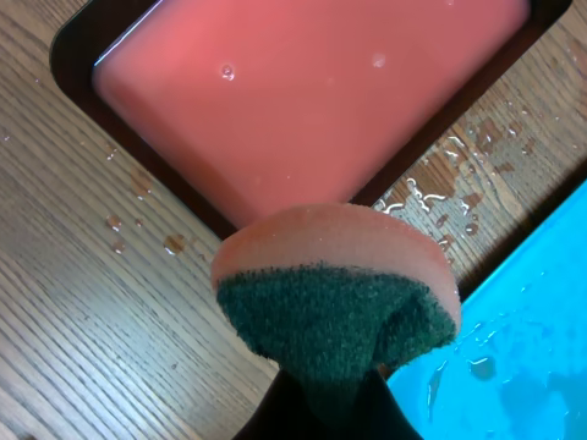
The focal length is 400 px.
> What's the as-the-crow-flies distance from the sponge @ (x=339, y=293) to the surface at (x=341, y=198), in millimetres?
about 200 mm
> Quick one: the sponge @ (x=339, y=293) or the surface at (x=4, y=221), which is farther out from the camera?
the surface at (x=4, y=221)
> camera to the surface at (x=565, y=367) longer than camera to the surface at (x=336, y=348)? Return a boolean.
true
